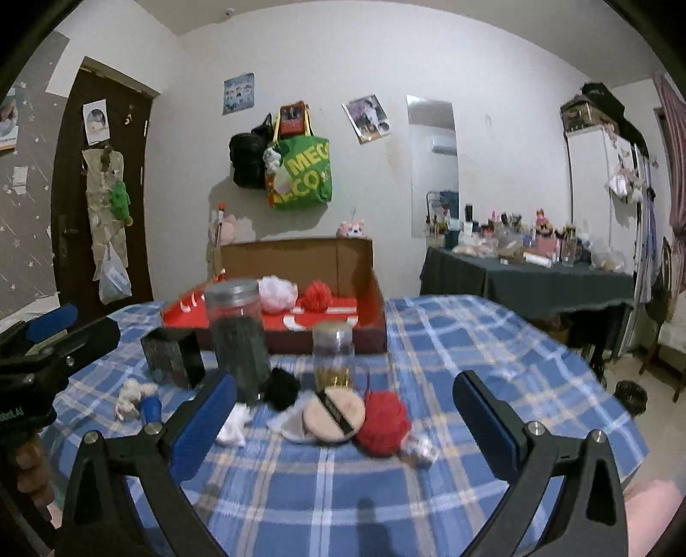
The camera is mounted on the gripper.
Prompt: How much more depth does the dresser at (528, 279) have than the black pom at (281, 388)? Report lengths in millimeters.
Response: 557 mm.

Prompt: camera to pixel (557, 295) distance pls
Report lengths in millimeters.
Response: 824 mm.

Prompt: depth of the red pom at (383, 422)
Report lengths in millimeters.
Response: 196 mm.

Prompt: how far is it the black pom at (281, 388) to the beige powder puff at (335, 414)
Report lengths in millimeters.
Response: 68 mm.

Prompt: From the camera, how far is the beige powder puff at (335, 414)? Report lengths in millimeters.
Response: 211 mm.

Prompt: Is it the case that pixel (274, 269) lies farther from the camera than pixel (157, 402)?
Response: Yes.

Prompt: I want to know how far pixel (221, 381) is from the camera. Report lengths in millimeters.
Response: 96 mm.

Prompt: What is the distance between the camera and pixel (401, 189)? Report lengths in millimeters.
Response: 1371 mm.

